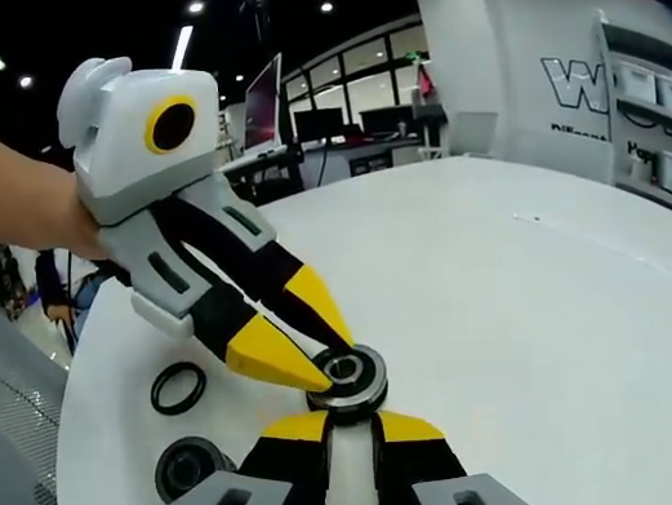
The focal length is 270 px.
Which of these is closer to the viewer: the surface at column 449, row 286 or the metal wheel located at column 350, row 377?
metal wheel located at column 350, row 377
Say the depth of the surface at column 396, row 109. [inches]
110.2
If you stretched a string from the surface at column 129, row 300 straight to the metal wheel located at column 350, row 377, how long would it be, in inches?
13.3
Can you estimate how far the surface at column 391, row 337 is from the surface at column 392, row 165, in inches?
86.4
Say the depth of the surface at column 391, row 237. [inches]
12.3
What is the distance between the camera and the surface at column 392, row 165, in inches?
85.5
